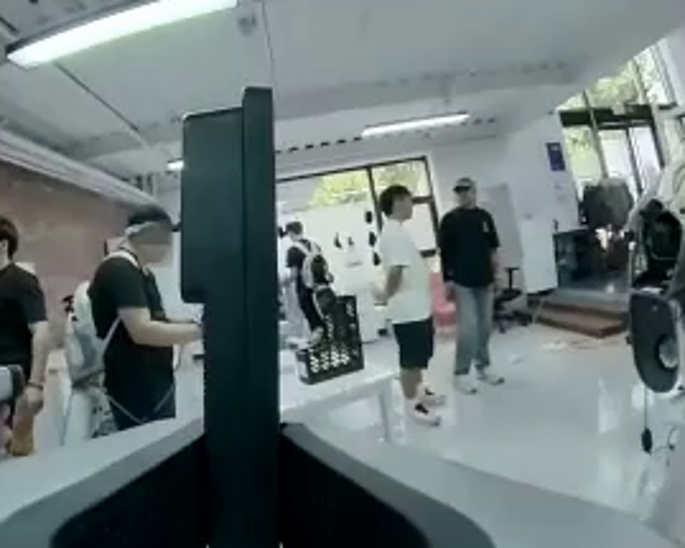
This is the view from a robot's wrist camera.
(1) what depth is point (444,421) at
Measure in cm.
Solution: I'd estimate 269 cm.
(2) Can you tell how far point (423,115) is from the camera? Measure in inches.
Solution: I'd estimate 171 in.
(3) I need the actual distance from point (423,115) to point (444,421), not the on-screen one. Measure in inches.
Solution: approx 131 in
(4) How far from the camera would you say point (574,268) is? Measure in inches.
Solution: The depth is 219 in.
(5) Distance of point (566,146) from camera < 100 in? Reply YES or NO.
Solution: NO.
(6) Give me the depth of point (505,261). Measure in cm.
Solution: About 543 cm.
